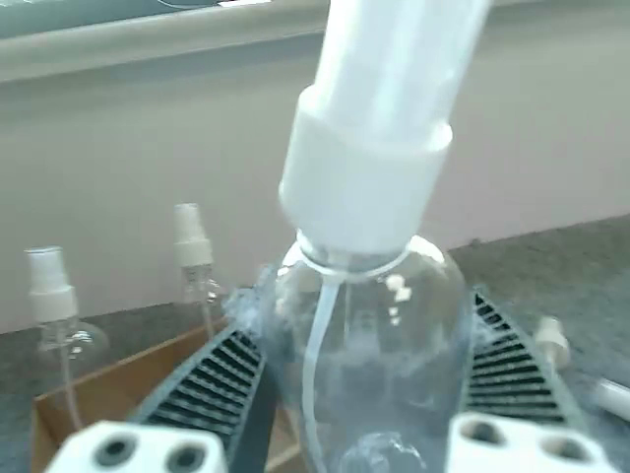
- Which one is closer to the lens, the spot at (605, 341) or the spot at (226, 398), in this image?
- the spot at (226, 398)
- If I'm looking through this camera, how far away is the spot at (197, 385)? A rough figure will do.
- 0.09 m
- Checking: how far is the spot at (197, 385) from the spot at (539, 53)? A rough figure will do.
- 0.47 m
